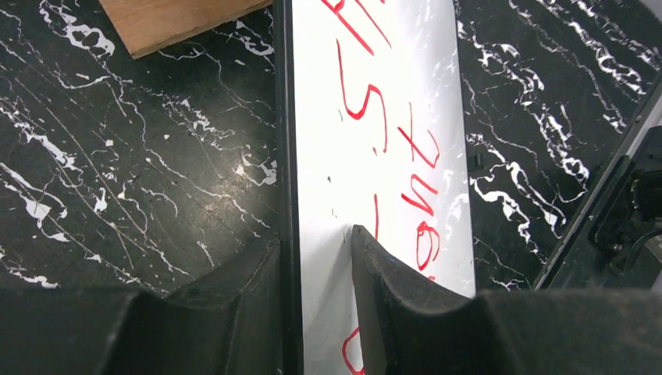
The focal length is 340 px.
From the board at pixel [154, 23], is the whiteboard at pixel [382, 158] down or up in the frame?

Down.

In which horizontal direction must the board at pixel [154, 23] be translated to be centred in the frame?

Right.

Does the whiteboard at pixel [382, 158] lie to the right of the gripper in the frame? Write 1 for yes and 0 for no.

1

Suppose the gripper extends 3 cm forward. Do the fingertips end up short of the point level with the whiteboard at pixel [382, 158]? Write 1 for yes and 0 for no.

1

